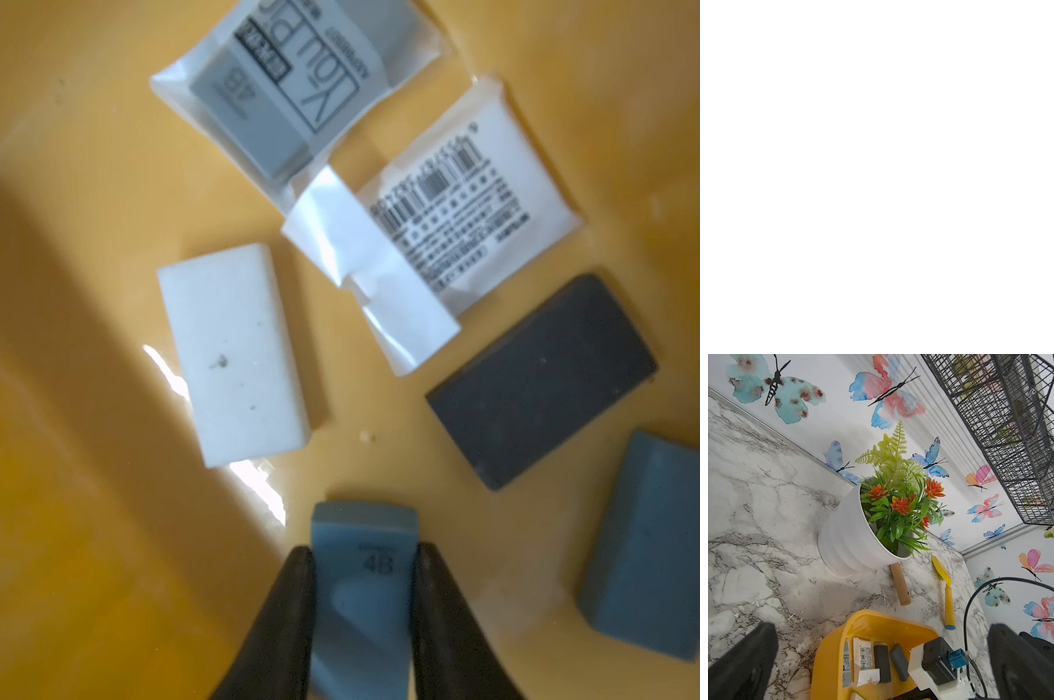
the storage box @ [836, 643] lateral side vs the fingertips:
left
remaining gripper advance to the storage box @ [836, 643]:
3.2 in
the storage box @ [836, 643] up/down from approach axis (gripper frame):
5.2 in down
